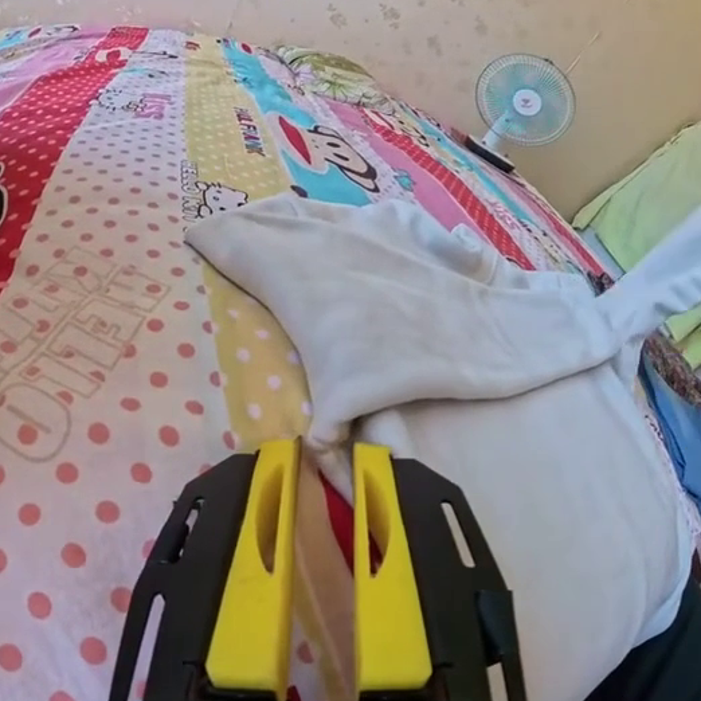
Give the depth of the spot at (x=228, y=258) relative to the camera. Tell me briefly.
Close to 21cm.
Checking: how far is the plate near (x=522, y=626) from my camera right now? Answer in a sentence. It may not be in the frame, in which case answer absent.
absent
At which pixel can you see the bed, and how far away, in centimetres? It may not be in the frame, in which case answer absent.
(x=81, y=359), 14cm
